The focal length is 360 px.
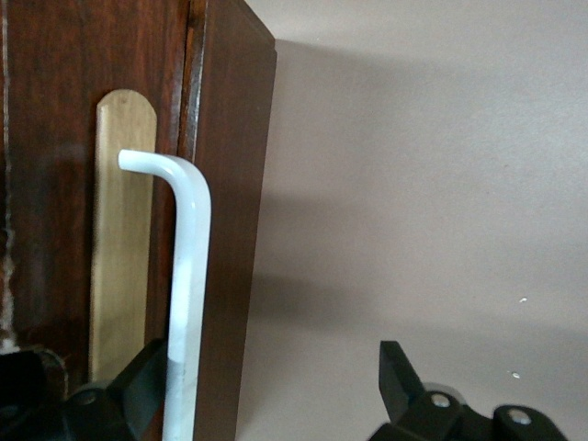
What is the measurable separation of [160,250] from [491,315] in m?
0.221

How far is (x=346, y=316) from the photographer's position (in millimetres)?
273

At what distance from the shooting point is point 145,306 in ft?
0.507

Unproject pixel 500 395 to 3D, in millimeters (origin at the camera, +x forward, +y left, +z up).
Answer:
(251, -145, -122)

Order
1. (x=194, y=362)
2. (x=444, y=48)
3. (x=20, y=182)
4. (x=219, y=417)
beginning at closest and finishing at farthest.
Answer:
(x=20, y=182) < (x=194, y=362) < (x=444, y=48) < (x=219, y=417)

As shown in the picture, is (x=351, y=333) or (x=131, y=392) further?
(x=351, y=333)

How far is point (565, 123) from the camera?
221 mm

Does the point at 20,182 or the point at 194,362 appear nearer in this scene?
the point at 20,182

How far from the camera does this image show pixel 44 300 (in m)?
0.109

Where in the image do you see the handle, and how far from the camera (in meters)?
[189, 276], 0.126 meters

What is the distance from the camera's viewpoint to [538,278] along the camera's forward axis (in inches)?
9.27

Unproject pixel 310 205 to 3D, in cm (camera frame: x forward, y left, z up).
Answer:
(27.0, -1.1, 1.4)

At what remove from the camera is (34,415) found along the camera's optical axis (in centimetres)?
10.1

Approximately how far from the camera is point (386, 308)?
10.42 inches

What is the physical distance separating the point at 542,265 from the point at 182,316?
0.754ft

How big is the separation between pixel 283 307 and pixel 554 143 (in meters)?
0.219

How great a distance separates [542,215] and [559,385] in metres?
0.117

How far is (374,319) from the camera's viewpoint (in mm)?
268
